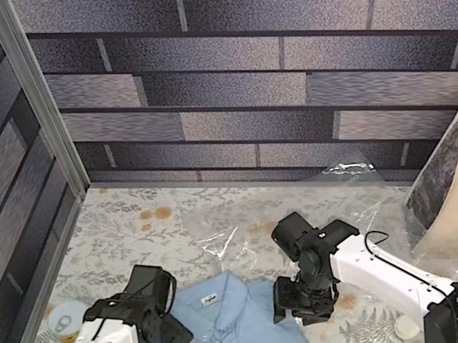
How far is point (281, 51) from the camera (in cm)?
100.6
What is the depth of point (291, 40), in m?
0.987
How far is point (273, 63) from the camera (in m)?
1.028
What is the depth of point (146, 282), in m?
0.714
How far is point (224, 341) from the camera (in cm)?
93.7
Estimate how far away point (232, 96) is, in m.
1.089
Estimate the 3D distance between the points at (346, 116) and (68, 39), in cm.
58.8
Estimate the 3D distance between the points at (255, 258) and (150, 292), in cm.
36.8
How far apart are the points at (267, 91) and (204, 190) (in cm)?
29.9
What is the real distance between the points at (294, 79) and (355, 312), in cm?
50.1
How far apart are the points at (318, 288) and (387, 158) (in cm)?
51.4
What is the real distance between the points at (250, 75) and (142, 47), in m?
0.219
